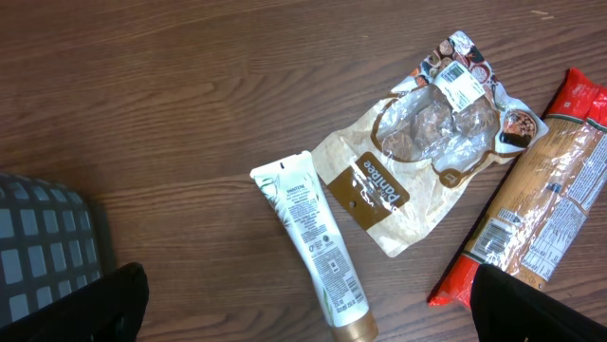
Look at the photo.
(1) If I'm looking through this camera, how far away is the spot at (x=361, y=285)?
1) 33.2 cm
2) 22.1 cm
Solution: 1
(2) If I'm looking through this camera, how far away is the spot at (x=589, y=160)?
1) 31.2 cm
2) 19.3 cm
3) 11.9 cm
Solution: 1
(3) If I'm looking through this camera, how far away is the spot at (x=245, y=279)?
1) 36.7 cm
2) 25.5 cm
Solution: 1
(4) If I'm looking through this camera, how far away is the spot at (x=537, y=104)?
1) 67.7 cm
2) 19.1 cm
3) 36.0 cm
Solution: 3
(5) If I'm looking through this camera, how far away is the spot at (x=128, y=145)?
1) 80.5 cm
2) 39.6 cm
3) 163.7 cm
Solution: 2
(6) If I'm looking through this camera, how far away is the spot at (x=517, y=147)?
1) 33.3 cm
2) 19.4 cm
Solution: 1
